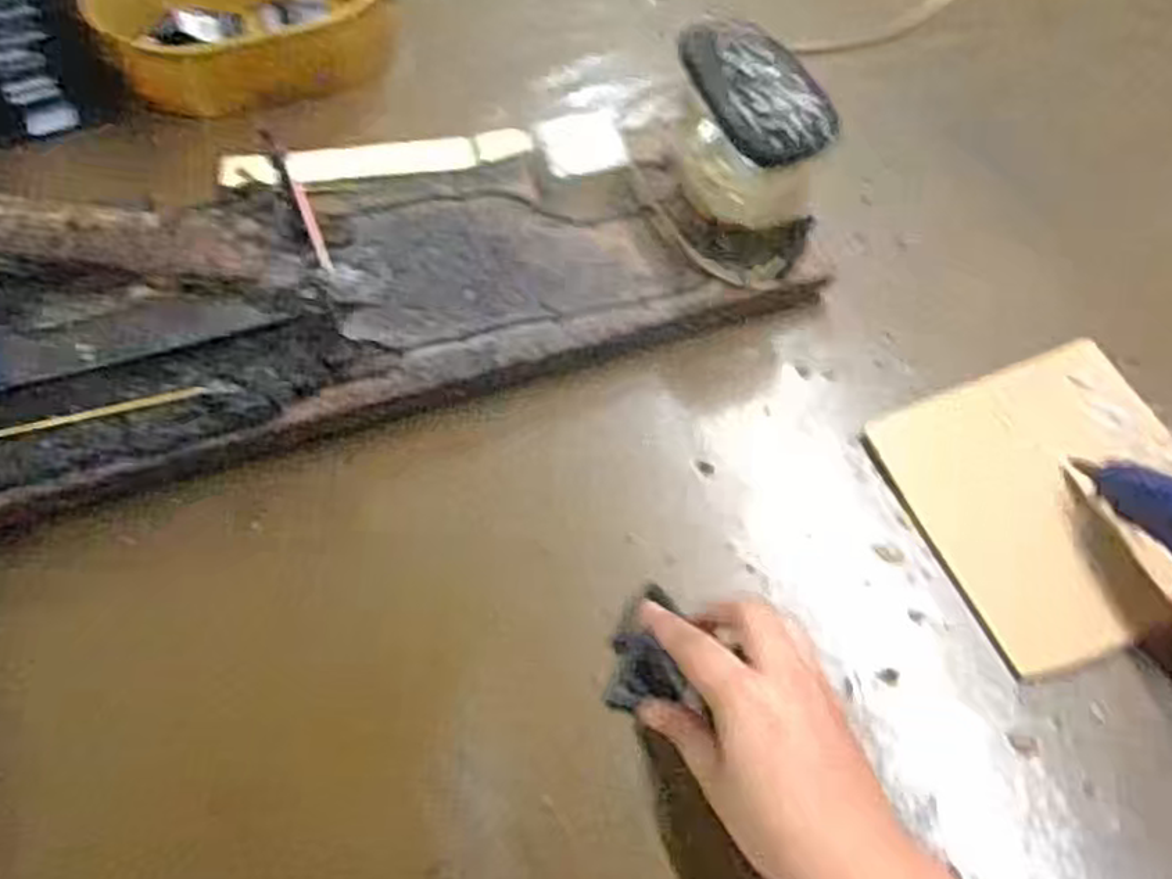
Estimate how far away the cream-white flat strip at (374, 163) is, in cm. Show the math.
Edge pixels: (218, 175), (534, 145)
True span ~ 19.4 cm
Apparent span = sqrt((534 - 218)**2 + (175 - 145)**2) = 317 px
Focal length ~ 950 px
Distance = focal length * true span / apparent span = 950 * 19.4 / 317 = 58.1 cm
